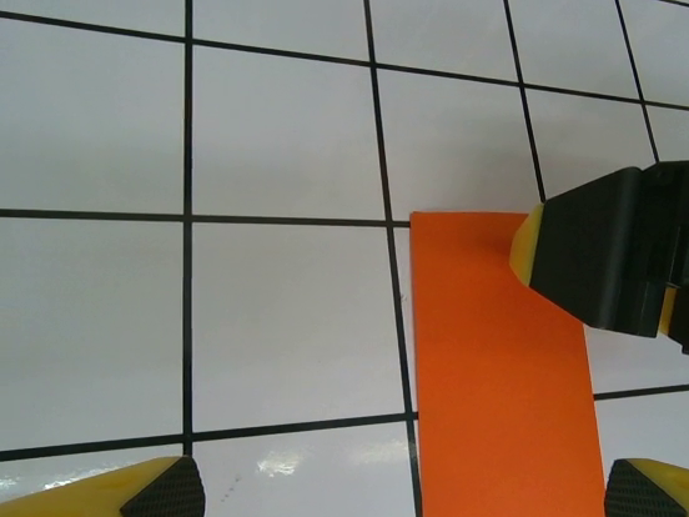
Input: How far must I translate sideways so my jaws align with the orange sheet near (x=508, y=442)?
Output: right: 55 mm
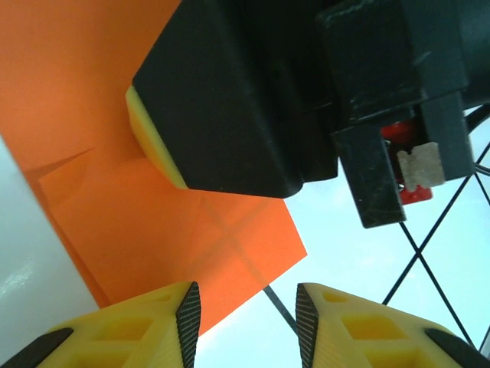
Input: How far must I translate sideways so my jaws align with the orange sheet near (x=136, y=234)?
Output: left: 45 mm
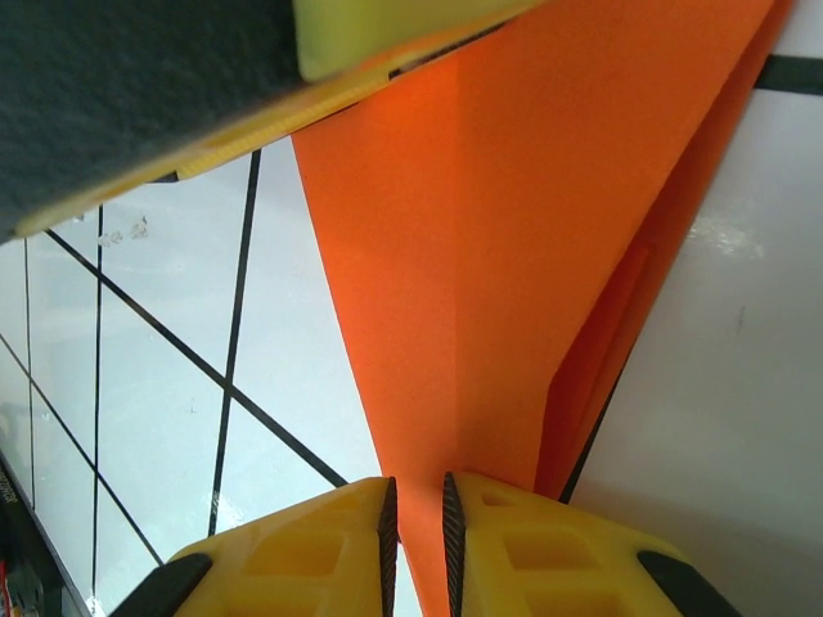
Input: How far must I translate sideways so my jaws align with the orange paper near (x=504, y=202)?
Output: right: 13 mm
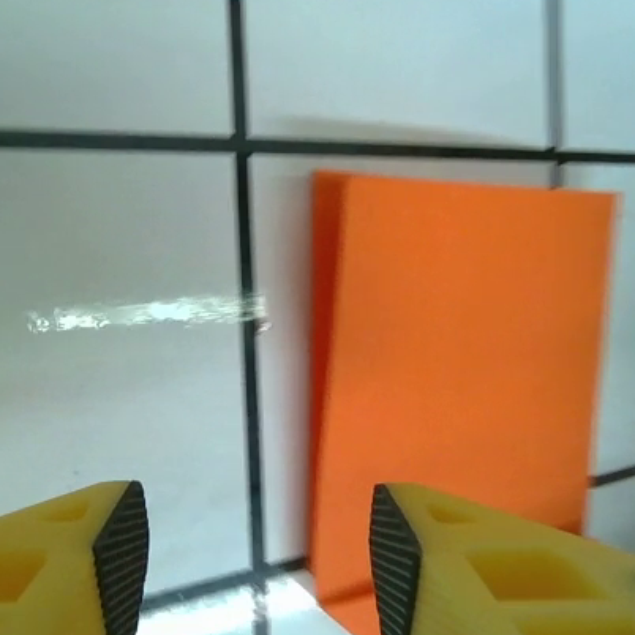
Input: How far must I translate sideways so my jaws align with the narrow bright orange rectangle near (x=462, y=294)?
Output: right: 52 mm
